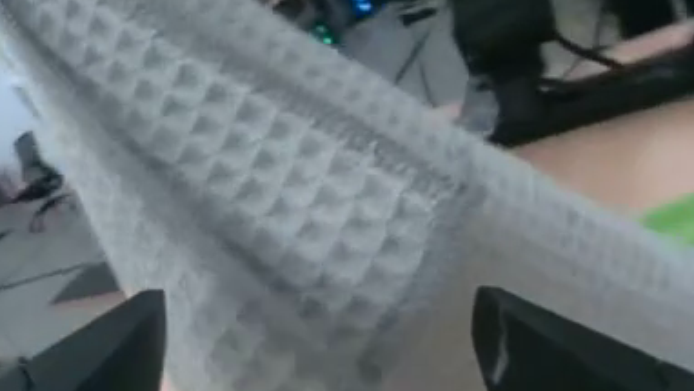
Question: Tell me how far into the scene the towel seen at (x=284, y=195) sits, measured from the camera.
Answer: About 12.2 centimeters

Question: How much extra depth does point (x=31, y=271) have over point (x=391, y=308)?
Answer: About 410.3 centimeters

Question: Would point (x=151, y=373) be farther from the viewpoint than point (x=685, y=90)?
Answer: No

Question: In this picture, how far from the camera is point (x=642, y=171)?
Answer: About 48.3 centimeters

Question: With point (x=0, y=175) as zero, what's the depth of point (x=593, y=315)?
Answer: About -458.4 centimeters

